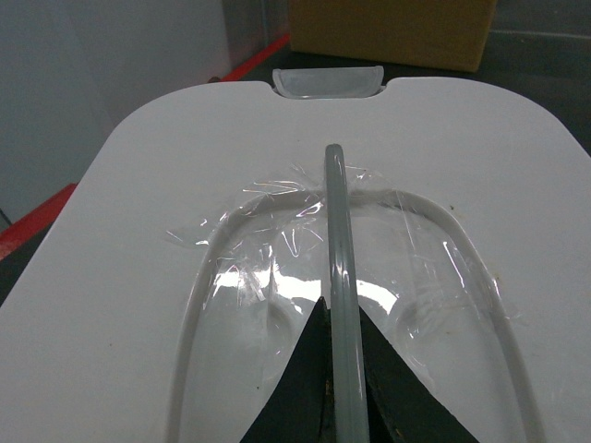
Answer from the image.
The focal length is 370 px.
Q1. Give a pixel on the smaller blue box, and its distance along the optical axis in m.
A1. not in this picture

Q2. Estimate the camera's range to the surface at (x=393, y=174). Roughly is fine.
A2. 0.16 m

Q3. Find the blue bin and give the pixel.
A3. blue bin not visible

